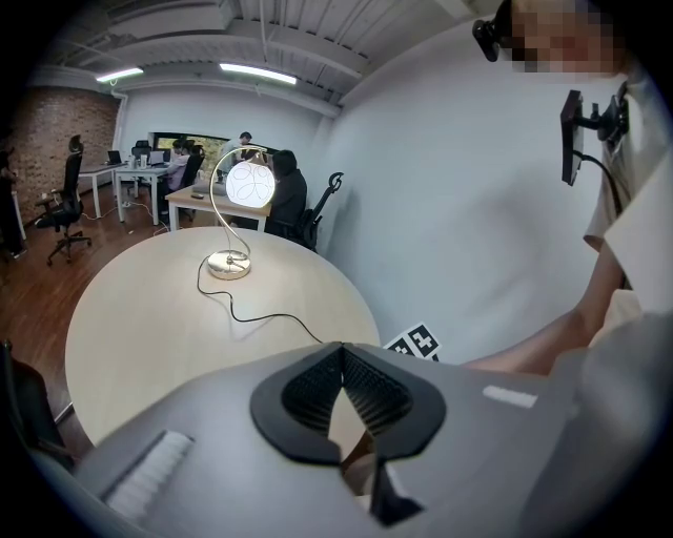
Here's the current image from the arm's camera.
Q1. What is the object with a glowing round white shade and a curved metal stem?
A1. A table lamp.

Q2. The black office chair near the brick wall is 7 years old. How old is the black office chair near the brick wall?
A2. 7 years.

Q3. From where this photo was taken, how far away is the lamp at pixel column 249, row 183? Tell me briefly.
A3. Roughly 335 mm from the viewpoint.

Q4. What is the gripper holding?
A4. The gripper doesn't appear to be holding anything.

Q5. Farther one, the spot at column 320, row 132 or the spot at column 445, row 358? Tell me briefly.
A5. Looks like the spot at column 320, row 132.

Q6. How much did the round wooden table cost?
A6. Can't tell from the photo.

